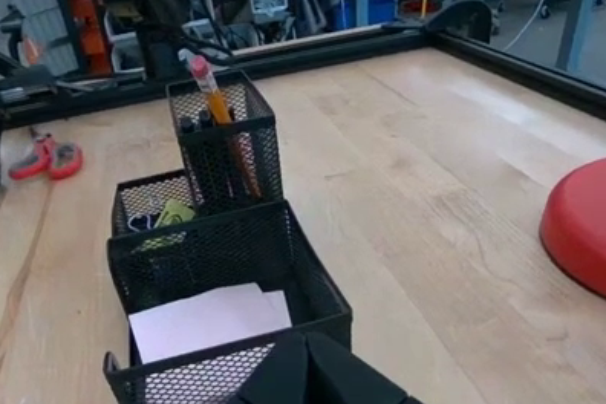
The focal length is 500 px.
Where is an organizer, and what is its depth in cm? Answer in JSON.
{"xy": [231, 161], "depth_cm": 26.2}
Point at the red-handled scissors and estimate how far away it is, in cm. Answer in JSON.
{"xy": [55, 158], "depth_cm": 49.7}
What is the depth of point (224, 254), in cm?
28.2
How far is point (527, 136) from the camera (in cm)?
41.5
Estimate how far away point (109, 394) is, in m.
0.250
